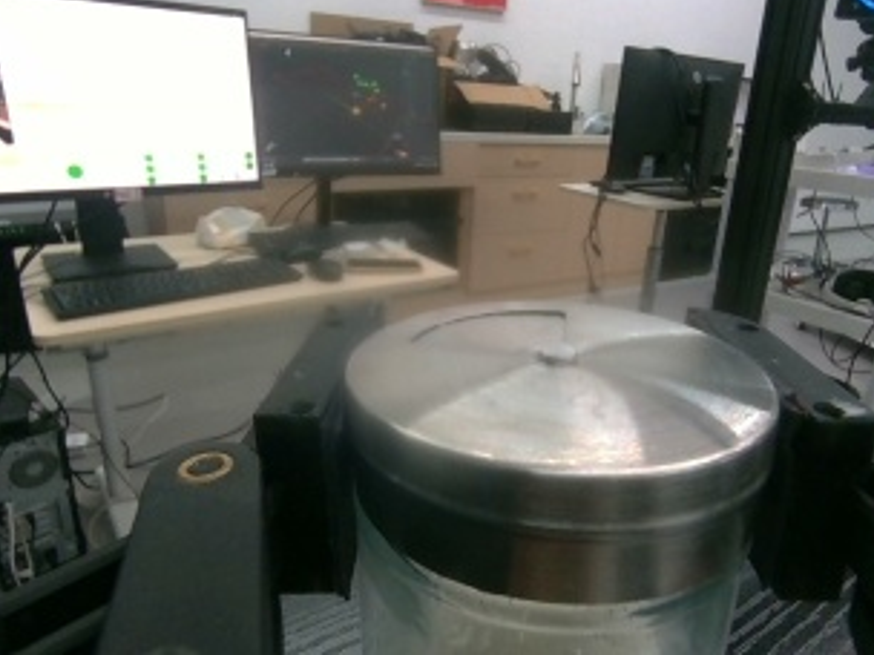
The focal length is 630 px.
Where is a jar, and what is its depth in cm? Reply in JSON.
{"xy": [559, 469], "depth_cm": 6.3}
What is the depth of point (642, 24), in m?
3.500
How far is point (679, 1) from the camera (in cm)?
357.9
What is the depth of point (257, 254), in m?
1.354
